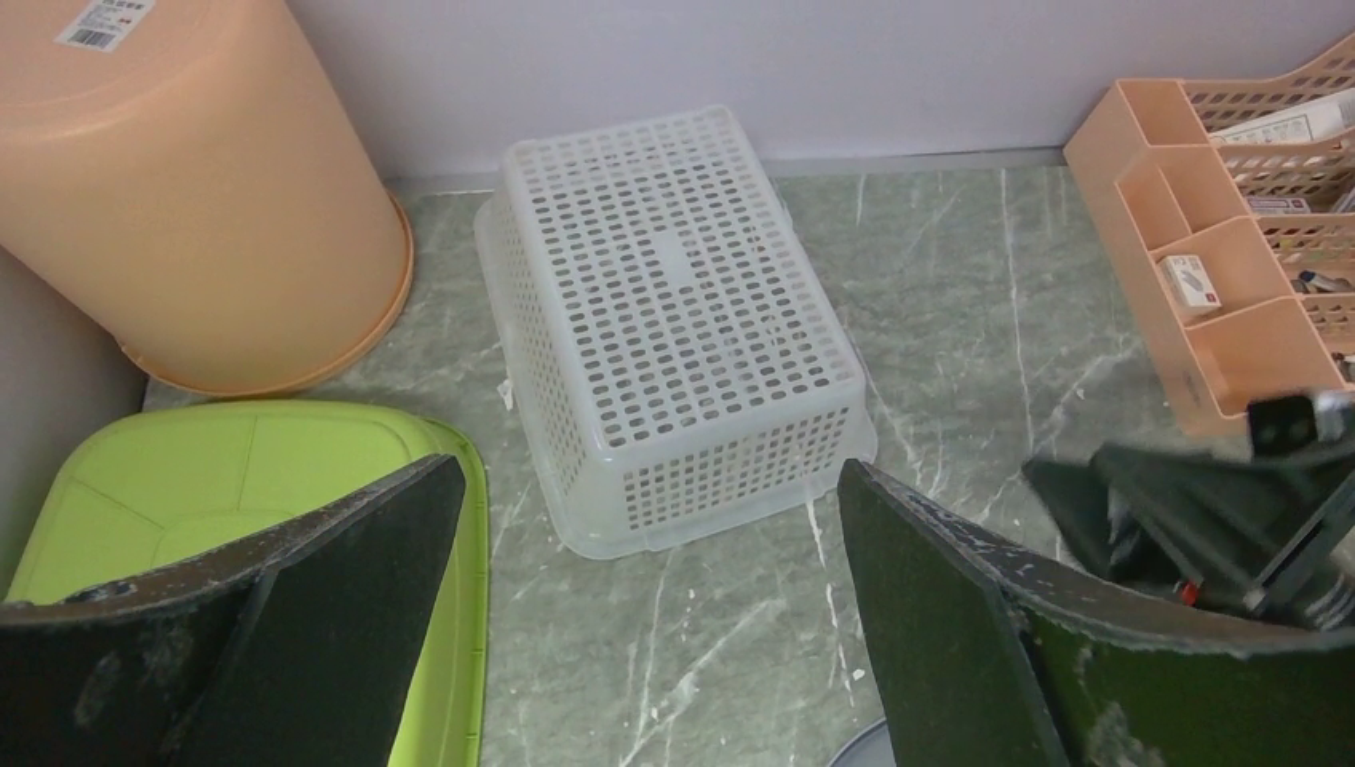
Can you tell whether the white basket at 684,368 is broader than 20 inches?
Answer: No
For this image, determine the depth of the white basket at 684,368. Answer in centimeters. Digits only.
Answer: 46.2
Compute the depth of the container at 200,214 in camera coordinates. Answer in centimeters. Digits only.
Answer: 39.4
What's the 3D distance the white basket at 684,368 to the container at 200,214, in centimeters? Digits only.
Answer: 30.2
